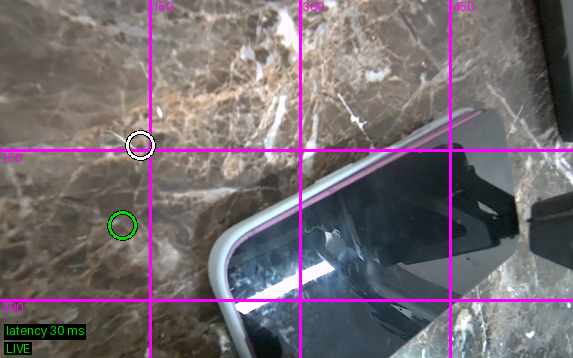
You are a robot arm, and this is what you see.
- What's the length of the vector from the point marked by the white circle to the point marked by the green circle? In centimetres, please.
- They're about 2.3 centimeters apart.
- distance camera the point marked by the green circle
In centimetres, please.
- I'd say 8.0 centimeters.
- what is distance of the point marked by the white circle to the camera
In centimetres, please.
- It's 8.5 centimeters away.
